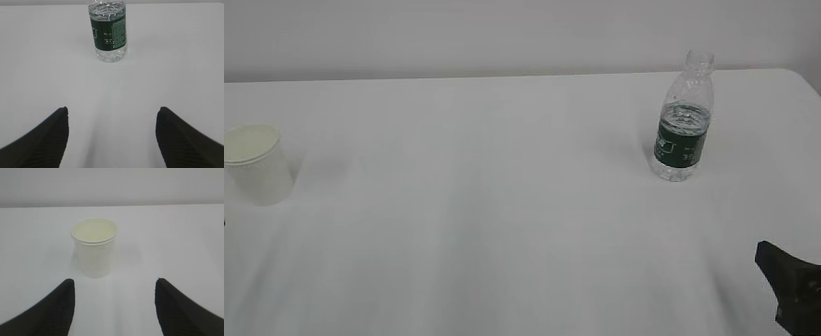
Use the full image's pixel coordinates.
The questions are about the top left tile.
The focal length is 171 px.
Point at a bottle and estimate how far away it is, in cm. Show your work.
Location: (107, 33)
Endpoints: (92, 31), (126, 30)
Size in the image = √((126 − 92)² + (31 − 30)²) = 34 px
Actual size ≈ 5.6 cm
Depth = focal length × actual size ÷ size in the image = 171 × 5.6 ÷ 34 = 28.2 cm
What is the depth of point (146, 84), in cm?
26.9
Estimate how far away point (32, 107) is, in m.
0.249
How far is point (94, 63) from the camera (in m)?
0.319
